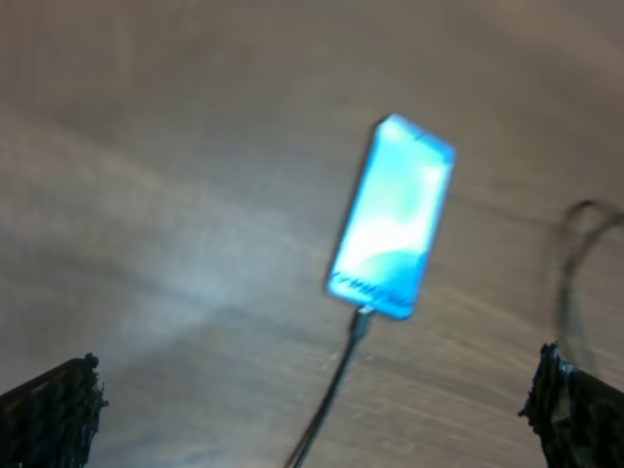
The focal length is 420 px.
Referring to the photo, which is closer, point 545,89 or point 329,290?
point 329,290

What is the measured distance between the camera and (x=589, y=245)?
1.454 ft

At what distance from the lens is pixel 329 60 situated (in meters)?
0.355

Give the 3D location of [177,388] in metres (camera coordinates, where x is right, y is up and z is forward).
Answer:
(-0.089, -0.101, 0.275)

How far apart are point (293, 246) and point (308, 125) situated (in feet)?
0.324

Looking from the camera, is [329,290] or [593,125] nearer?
[329,290]

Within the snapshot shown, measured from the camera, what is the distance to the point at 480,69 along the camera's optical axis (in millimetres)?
420

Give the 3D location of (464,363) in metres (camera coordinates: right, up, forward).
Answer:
(0.130, -0.111, 0.363)

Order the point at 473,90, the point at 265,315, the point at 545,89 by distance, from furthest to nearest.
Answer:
the point at 545,89 → the point at 473,90 → the point at 265,315

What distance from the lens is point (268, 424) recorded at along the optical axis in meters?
0.294

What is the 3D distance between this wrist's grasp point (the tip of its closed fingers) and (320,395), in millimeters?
232

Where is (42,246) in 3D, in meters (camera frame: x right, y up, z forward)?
(-0.167, -0.008, 0.256)

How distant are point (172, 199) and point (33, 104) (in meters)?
0.104

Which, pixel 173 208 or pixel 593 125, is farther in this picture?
pixel 593 125

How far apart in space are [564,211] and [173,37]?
1.321 ft

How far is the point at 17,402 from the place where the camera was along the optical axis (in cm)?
6.8

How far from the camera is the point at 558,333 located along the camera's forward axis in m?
0.409

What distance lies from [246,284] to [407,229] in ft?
0.461

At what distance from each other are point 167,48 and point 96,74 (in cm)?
5.3

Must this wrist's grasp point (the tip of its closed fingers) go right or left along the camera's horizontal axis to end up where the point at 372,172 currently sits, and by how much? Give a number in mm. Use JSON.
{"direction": "right", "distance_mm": 52}

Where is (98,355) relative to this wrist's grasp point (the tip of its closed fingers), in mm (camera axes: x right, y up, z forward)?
(-131, -42, 165)

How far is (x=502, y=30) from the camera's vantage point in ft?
1.446

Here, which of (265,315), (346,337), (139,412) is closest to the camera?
(139,412)

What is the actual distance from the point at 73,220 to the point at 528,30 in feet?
1.571

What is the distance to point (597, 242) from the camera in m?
0.449

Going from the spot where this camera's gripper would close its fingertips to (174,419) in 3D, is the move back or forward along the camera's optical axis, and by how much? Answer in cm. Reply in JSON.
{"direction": "forward", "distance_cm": 17.6}

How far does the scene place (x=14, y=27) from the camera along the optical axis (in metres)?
0.267
